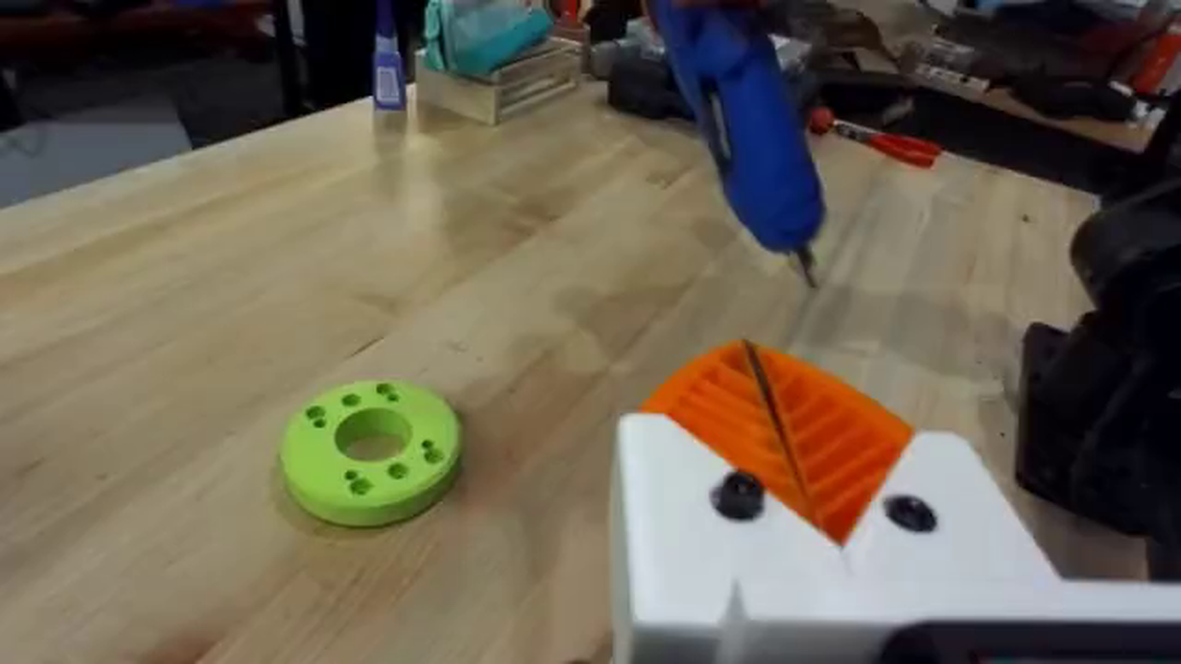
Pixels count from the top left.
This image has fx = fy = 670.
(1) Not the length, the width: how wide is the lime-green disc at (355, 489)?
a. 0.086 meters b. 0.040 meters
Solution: a
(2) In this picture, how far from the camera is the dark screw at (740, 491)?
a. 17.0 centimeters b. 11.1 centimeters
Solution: b
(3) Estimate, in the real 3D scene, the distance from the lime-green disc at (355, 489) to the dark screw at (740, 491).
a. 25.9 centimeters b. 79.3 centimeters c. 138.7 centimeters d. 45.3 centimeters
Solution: a
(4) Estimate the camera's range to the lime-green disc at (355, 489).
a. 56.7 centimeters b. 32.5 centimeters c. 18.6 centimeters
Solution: b
